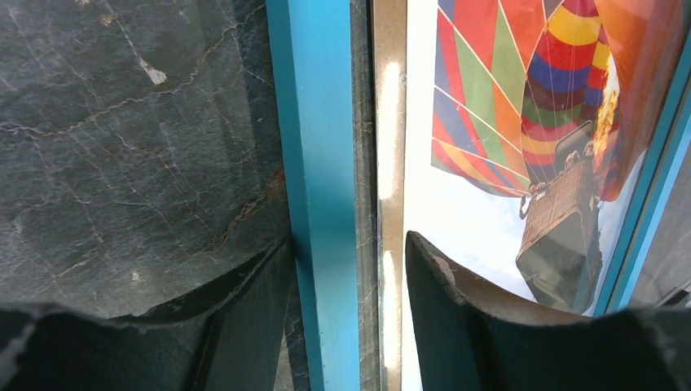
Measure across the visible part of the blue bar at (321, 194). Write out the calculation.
Real size ≈ 2.6 cm
Opposite edges: (288, 195), (355, 193)
Size in pixels = √((355 - 288)² + (195 - 193)²) = 67 px
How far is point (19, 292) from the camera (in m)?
0.11
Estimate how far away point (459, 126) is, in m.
0.17
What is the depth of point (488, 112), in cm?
18.0
